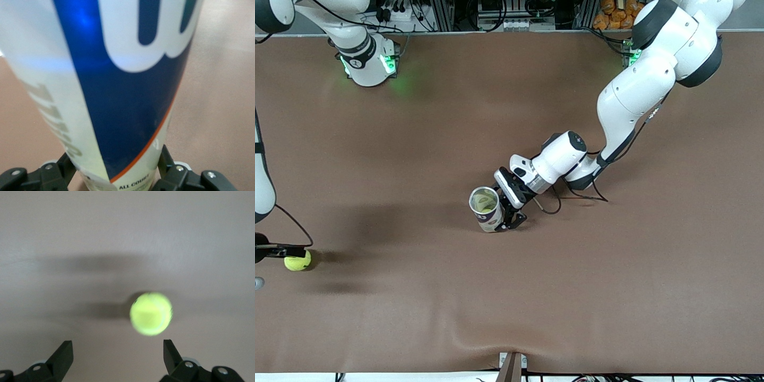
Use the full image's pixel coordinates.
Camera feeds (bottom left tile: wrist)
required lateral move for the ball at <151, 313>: Right
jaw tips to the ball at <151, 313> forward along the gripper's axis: 0.068 meters
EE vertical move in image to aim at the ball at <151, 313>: Up
